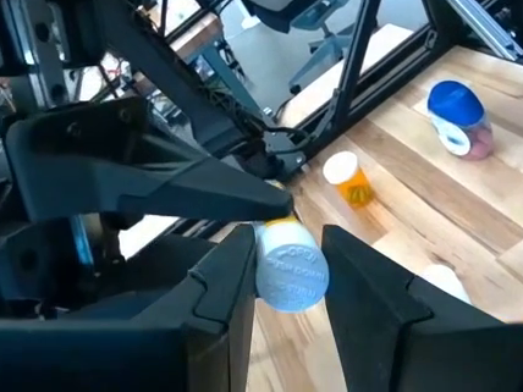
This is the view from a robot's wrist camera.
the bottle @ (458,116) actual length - 10cm.
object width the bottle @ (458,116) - 6cm.
